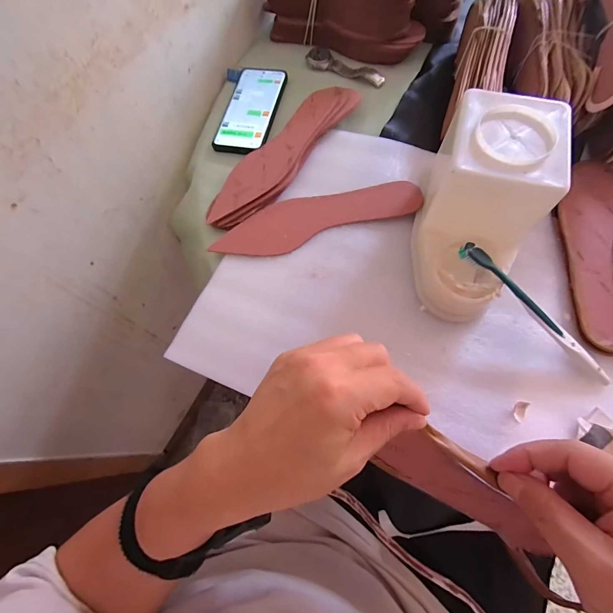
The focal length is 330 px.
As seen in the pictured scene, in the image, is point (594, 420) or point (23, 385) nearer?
point (594, 420)

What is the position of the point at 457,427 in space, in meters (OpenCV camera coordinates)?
(0.141, 0.113, 0.309)

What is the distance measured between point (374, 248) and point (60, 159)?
0.366m

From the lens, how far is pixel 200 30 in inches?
18.40

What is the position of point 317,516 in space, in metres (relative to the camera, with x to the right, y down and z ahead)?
(0.013, 0.252, 0.399)

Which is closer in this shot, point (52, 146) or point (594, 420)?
point (594, 420)

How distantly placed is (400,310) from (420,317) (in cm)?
2.2

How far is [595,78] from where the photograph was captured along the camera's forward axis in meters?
0.378

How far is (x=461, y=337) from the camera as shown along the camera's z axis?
34.1cm

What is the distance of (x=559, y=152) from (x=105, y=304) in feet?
1.944

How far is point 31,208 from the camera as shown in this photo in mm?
365

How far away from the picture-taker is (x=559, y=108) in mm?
308

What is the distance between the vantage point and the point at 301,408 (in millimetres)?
188

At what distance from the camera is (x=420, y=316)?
13.76 inches

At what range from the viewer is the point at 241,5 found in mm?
517

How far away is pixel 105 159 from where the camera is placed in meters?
0.418

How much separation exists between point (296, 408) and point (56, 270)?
40.2cm

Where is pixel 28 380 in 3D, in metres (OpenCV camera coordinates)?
(-0.381, 0.102, 0.455)

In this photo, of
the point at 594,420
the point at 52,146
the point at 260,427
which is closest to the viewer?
the point at 260,427

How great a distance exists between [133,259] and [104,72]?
249 mm

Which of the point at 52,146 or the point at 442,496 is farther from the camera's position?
the point at 52,146

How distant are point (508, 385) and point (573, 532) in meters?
0.155

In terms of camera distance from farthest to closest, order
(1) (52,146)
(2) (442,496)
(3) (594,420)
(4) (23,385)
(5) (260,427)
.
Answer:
1. (4) (23,385)
2. (1) (52,146)
3. (3) (594,420)
4. (2) (442,496)
5. (5) (260,427)
